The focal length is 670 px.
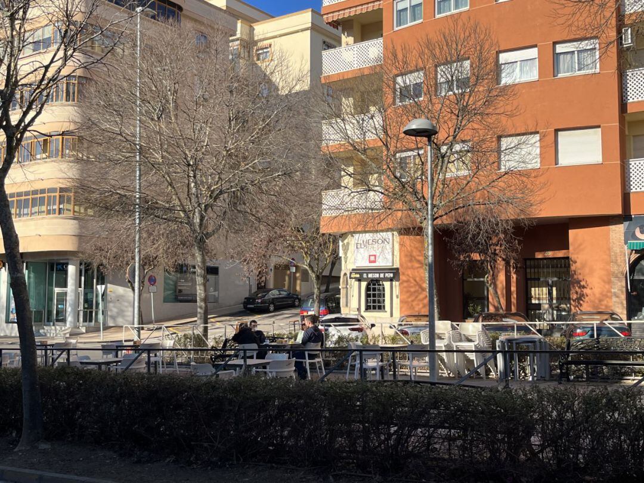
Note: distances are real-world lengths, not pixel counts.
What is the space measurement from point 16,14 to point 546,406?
953 centimetres

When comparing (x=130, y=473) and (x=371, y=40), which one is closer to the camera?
(x=130, y=473)

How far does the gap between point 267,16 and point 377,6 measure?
29.5m

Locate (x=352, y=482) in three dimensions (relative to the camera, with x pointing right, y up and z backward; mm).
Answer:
(325, -2549, -7094)

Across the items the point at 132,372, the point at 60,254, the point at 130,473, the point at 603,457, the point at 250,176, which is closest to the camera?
the point at 603,457

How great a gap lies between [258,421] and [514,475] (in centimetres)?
293

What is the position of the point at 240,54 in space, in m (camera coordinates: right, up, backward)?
(-2.97, 6.78, -24.28)

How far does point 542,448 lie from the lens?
6477mm

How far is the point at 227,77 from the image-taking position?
22.5m

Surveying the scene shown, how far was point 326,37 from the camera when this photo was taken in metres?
49.5

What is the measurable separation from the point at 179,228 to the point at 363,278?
10.2 meters

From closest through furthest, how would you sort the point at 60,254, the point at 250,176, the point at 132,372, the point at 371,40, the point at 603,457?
the point at 603,457, the point at 132,372, the point at 250,176, the point at 371,40, the point at 60,254

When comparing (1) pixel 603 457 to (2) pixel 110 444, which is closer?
(1) pixel 603 457

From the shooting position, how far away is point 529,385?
7.57 metres

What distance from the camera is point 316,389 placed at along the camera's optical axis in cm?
765

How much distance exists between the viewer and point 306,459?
7496mm

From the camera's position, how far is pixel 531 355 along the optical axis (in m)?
13.8

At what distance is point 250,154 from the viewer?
72.7ft

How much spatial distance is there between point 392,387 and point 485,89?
17.0 m

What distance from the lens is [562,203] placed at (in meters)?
24.1

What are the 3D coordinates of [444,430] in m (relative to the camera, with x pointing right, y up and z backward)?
(1.26, -1.94, -6.88)

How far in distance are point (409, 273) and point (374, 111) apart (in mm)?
8175

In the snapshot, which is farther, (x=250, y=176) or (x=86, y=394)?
(x=250, y=176)
